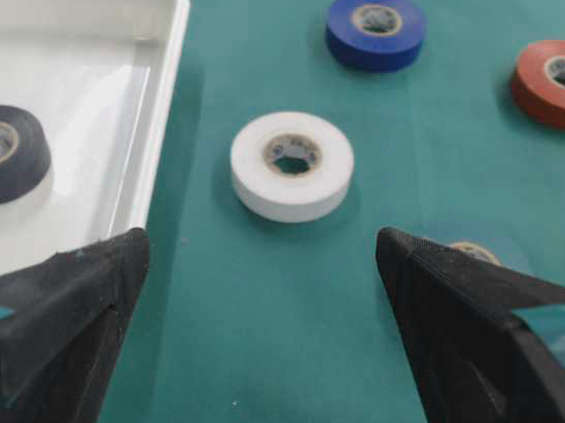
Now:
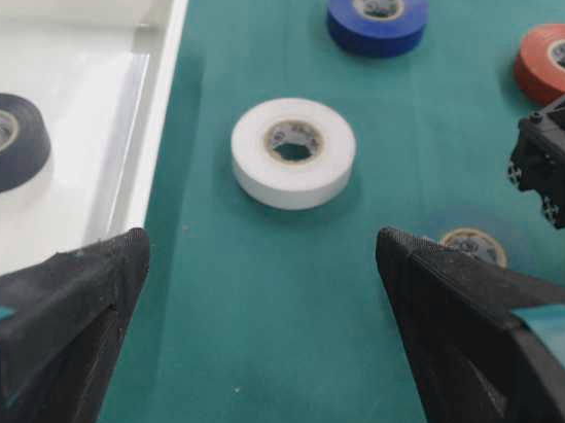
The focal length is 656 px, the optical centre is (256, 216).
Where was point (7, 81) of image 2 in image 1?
[8, 94]
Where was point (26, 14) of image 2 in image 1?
[28, 28]
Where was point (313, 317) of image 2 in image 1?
[311, 330]
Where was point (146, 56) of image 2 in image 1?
[146, 70]
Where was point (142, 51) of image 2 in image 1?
[142, 65]
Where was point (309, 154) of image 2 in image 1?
[307, 168]
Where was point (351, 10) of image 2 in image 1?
[350, 26]
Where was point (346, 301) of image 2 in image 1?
[344, 313]
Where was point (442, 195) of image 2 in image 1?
[439, 209]
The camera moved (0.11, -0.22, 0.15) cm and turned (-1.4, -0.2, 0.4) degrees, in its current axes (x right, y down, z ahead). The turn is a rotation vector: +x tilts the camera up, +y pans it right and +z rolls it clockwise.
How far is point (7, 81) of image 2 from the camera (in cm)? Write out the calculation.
Same point in image 1: (8, 94)
Lens distortion: small
With the camera's turn undone = (8, 94) rotated by (1.4, 0.2, -0.4) degrees = (9, 79)
Shift in x = 9 - 7 = 2 px, too small to triangulate
Depth by eye ≈ 45.1 cm
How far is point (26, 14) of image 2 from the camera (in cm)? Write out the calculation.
Same point in image 1: (28, 28)
Lens distortion: small
With the camera's turn undone = (28, 28) rotated by (1.4, 0.2, -0.4) degrees = (28, 12)
Shift in x = 28 - 26 = 2 px, too small to triangulate
Depth by eye ≈ 48.6 cm
